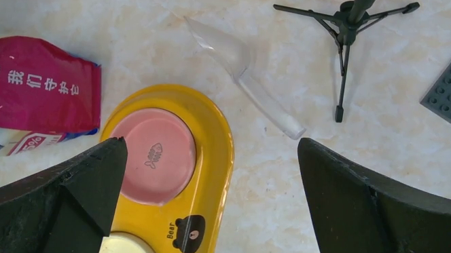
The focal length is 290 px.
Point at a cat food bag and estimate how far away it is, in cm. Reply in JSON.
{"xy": [16, 90], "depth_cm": 33.7}
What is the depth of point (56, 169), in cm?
9.9
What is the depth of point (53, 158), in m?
0.47
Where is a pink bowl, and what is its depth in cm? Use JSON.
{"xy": [160, 166], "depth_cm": 41.6}
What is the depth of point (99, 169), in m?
0.12
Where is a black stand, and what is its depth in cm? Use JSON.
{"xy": [352, 18], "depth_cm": 32.9}
